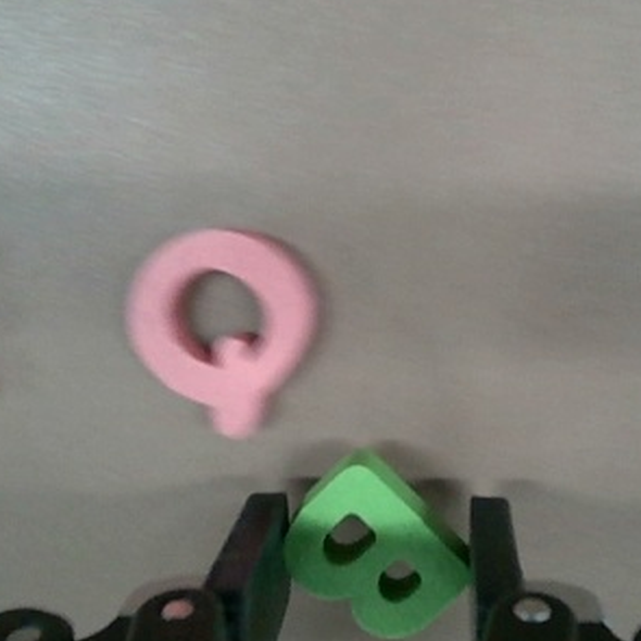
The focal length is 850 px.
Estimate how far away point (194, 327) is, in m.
0.16
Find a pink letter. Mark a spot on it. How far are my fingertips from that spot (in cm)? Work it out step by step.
Where the fingertips would meet: at (375, 575), depth: about 16.4 cm
Pink letter: at (231, 376), depth: about 15.7 cm
Forward = object depth - fingertip depth = 15.7 - 16.4 = -0.7 cm
Right of the fingertips: about -2.6 cm
Down from the fingertips: about -4.0 cm
Total distance = sqrt(forward^2 + right^2 + down^2) = sqrt((-0.7)^2 + (-2.6)^2 + (-4.0)^2) = 4.8 cm
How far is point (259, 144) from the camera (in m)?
0.16
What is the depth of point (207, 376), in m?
0.16
